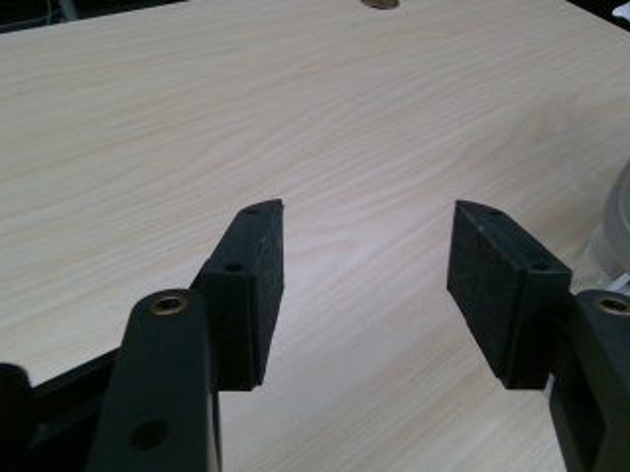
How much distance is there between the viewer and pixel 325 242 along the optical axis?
10.86 inches

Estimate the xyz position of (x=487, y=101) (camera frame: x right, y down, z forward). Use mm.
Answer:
(162, -127, 390)

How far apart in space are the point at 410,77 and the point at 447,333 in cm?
26.6

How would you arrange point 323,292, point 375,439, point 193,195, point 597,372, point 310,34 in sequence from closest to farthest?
point 597,372
point 375,439
point 323,292
point 193,195
point 310,34

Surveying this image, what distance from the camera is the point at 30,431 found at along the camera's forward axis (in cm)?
6.4

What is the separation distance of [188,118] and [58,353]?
0.20 meters

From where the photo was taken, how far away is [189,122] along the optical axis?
1.121 feet

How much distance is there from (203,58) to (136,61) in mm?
58

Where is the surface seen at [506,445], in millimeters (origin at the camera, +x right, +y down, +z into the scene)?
(95, 104, 205)

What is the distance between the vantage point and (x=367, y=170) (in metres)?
0.32

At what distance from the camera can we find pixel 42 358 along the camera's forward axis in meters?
0.22

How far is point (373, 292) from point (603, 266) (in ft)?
0.39

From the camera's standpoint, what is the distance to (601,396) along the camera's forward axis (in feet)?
0.19

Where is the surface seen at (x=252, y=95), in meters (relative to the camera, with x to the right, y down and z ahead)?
(-0.053, -0.121, 0.370)

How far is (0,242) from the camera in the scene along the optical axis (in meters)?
0.26

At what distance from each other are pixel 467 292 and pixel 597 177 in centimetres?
30.8

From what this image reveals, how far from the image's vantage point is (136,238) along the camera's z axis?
0.27 meters

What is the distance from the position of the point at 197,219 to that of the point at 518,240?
0.747 ft

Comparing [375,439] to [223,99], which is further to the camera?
[223,99]

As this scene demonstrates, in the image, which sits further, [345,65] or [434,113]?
[345,65]

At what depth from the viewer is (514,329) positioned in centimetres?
7.9

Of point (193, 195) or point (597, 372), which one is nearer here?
point (597, 372)

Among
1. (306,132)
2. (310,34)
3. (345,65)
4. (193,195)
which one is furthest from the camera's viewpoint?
(310,34)
